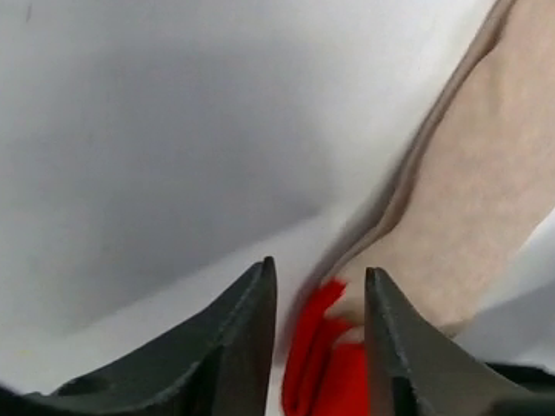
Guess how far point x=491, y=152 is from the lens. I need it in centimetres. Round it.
Around 19 centimetres.
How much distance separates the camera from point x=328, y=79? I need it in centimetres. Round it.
Maybe 15 centimetres.
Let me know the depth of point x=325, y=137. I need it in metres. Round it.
I'd say 0.16 metres.
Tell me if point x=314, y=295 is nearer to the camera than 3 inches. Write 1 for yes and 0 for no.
0
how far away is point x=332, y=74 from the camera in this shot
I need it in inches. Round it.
Its depth is about 6 inches.
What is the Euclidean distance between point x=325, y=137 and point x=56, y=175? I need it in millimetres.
Close to 67 millimetres.
